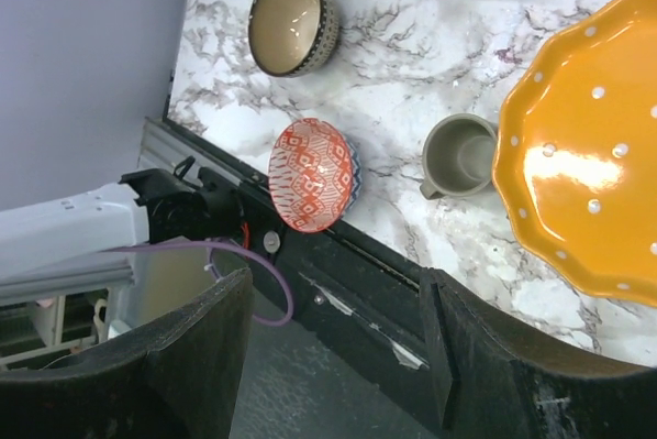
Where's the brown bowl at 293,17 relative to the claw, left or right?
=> Left
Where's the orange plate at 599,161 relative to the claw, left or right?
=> Right
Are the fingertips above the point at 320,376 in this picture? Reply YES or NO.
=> YES
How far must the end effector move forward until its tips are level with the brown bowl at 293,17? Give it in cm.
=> 41.4 cm
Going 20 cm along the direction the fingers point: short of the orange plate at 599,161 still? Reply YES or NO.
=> NO
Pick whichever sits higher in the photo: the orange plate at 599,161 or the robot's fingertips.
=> The orange plate at 599,161
